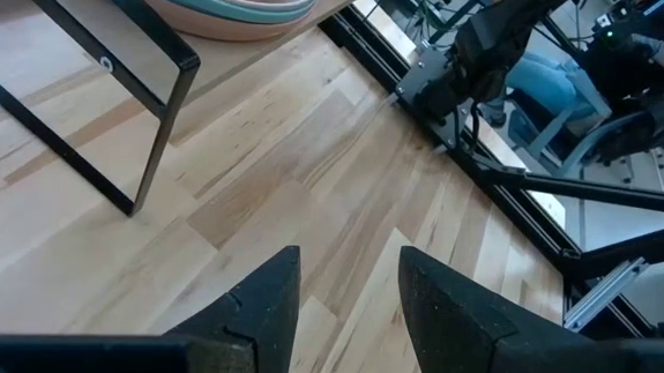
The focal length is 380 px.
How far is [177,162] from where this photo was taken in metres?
0.325

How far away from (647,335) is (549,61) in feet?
5.420

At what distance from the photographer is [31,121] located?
27.0 cm

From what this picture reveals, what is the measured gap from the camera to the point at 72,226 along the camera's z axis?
0.255 meters

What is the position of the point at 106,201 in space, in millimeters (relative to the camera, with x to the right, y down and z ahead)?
(-170, 11, 276)

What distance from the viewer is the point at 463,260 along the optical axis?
498 mm

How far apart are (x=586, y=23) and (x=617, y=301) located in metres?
1.318

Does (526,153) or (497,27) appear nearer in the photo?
(497,27)

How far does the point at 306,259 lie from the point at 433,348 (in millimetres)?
280

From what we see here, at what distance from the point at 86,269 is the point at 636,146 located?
6.908ft

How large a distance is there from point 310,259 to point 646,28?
66.41 inches

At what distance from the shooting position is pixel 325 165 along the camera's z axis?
0.429m

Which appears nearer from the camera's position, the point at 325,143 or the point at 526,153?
the point at 325,143

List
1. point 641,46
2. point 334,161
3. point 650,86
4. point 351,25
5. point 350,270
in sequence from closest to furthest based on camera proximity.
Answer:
1. point 350,270
2. point 334,161
3. point 351,25
4. point 641,46
5. point 650,86

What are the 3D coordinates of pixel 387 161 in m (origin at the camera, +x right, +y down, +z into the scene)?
(0.073, -0.033, 0.500)

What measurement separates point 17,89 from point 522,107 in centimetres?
219.6

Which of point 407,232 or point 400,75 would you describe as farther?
point 400,75

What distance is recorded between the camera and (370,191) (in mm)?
454

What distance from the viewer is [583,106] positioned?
6.006 feet

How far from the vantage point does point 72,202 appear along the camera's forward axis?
262 millimetres

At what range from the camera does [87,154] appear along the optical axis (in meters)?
0.283

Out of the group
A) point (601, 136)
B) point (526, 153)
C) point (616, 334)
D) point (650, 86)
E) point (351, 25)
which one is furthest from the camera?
point (526, 153)

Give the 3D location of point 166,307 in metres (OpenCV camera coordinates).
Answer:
(-0.121, 0.089, 0.267)
